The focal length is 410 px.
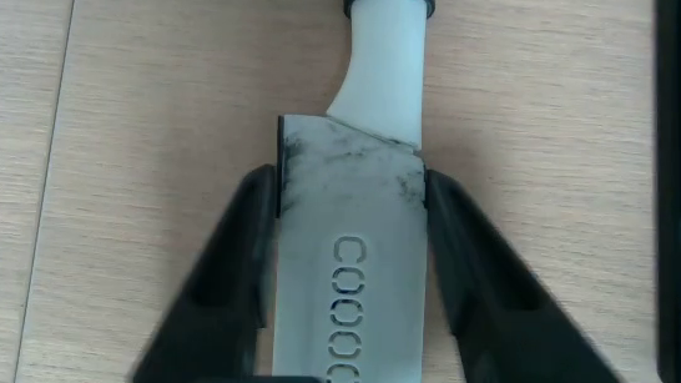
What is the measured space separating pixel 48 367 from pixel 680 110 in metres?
0.227

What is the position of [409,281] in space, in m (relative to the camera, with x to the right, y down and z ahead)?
(0.019, 0.025, 0.114)

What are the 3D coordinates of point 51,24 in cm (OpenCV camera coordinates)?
(-10.3, -6.0, 14.1)

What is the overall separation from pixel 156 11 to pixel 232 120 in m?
0.050

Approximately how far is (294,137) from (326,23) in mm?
54

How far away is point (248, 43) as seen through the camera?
0.472ft

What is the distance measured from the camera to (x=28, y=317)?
0.125 meters

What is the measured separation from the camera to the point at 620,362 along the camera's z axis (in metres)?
0.137

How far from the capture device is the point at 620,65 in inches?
5.92

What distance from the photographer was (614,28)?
0.152 m

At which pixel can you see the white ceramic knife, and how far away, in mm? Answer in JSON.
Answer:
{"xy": [353, 285], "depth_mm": 112}

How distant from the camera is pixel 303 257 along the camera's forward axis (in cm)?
11.3

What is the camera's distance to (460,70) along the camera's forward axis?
0.146m

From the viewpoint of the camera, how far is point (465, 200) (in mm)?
109

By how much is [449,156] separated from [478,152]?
1.0cm
